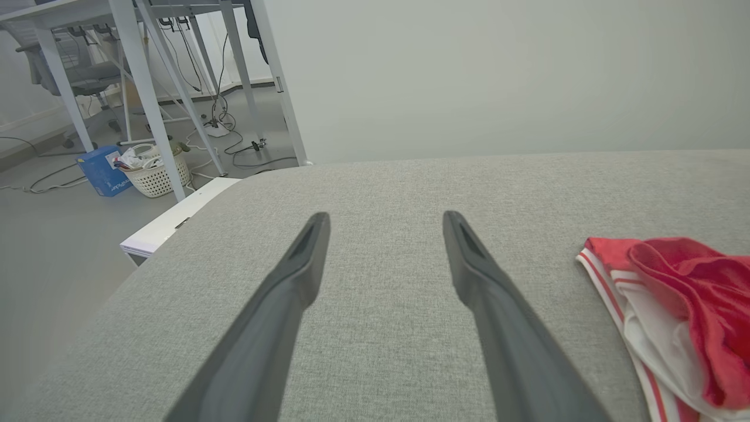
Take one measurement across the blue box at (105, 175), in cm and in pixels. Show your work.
Physical span ≈ 22.8 cm
Edge pixels: (95, 149), (114, 195)
Apparent span = √((114 − 95)² + (195 − 149)²) = 50 px
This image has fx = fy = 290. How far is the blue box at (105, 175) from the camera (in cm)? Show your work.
Distance from the camera = focal length × physical span / apparent span = 290 × 22.8 / 50 = 132.2 cm
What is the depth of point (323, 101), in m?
0.65
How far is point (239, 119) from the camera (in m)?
2.12
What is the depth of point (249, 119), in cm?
205.7
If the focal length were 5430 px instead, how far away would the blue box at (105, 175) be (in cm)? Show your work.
Distance from the camera = focal length × physical span / apparent span = 5430 × 22.8 / 50 = 2476.1 cm
